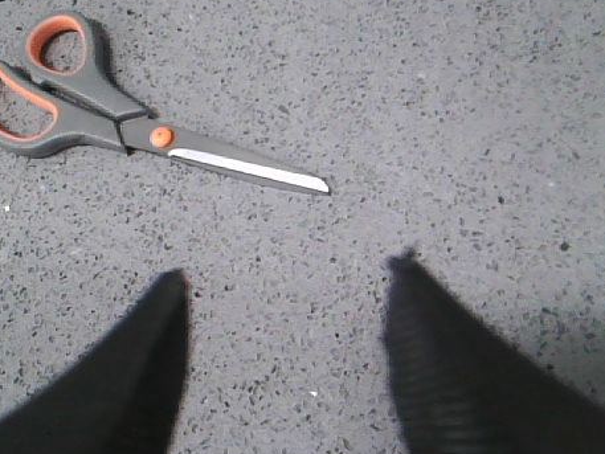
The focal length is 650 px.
- the scissors located at (90, 111) distance along gripper axis: 193 millimetres
- the scissors located at (90, 111) lateral side: left
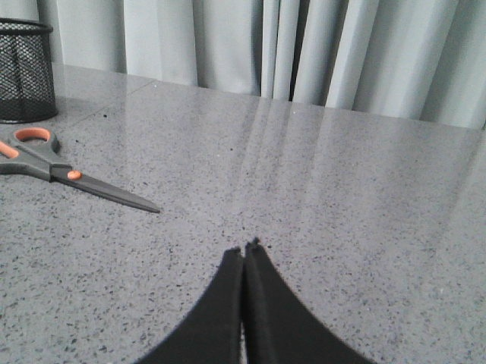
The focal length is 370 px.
- the scissors located at (33, 159) distance along gripper axis: 203 millimetres
- the scissors located at (33, 159) lateral side: left
